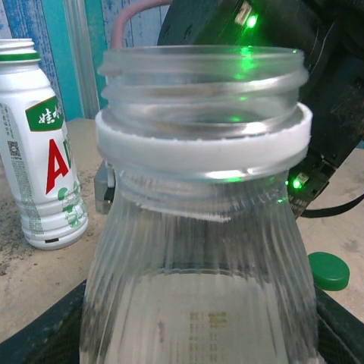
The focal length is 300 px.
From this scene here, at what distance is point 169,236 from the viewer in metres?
0.063

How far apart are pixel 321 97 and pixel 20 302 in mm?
274

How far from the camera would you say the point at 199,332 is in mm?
61

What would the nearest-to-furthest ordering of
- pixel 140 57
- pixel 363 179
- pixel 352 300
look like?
pixel 140 57 → pixel 352 300 → pixel 363 179

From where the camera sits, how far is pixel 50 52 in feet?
2.359

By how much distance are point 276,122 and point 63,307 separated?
0.067 meters

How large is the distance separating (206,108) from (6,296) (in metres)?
0.281

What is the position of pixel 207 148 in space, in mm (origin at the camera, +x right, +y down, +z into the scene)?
(5, -6, 55)

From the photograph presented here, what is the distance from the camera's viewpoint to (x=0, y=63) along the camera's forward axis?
0.795 feet

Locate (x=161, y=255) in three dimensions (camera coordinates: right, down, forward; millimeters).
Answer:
(-4, 16, 63)

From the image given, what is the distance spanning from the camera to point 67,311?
0.074 m

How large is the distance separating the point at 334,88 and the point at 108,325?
0.451 ft

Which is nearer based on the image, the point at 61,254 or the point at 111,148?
the point at 111,148

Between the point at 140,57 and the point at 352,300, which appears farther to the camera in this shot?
the point at 352,300

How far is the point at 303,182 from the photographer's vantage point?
0.524 feet

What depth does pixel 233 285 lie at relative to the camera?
62 millimetres

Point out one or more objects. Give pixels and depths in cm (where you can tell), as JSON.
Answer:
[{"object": "uncapped white labelled bottle", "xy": [37, 159], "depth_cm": 27.0}, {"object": "white ring", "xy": [200, 149]}]

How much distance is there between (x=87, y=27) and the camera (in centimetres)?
76.0
